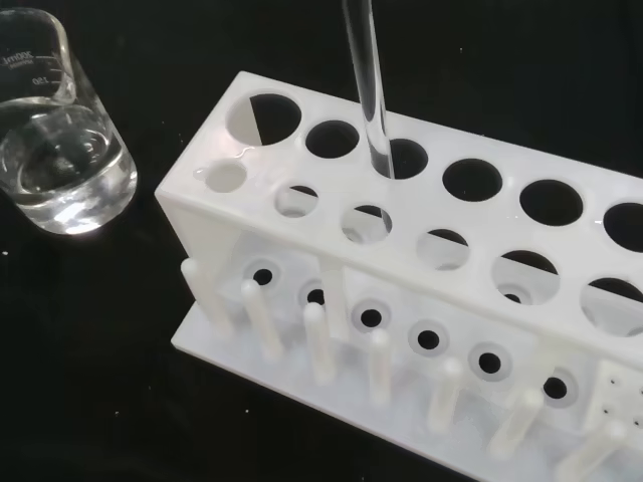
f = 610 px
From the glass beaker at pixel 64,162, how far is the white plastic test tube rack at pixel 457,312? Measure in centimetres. 20.2
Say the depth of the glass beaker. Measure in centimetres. 30.2
